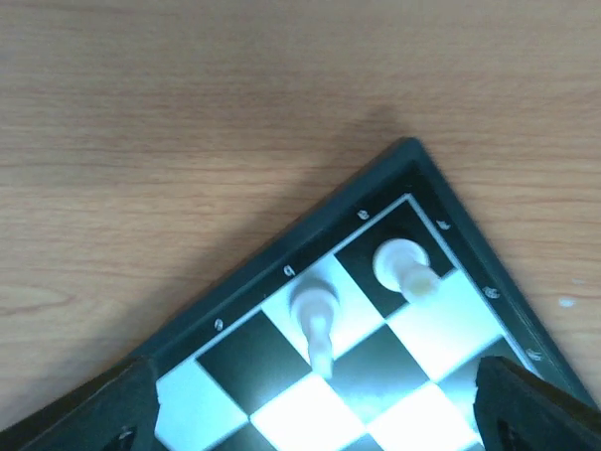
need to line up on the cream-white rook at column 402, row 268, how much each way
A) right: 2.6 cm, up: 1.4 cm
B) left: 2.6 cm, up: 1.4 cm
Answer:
A
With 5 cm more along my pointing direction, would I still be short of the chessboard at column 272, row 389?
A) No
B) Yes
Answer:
A
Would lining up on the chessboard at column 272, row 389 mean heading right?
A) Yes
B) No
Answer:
B
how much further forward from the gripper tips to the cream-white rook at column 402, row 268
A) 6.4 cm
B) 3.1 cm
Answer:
B
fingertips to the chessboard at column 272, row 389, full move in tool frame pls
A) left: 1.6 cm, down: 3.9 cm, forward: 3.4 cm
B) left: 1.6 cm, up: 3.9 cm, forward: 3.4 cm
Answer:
A
